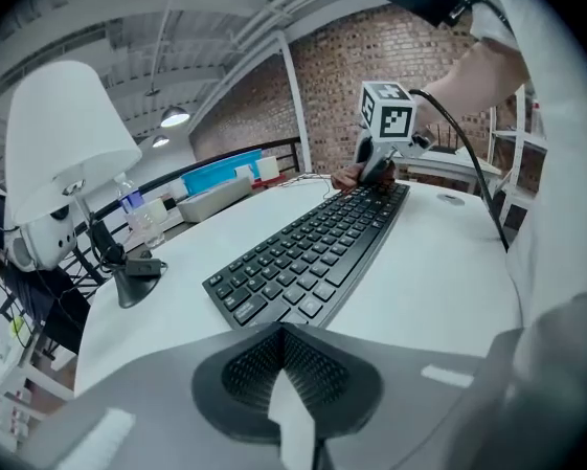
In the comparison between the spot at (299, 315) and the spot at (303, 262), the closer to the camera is the spot at (299, 315).
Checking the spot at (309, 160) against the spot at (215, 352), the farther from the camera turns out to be the spot at (309, 160).
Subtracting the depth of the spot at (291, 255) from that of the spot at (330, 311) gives -5.7cm.
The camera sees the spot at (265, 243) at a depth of 20.9cm.
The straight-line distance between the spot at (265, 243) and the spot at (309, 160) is 228.3cm.
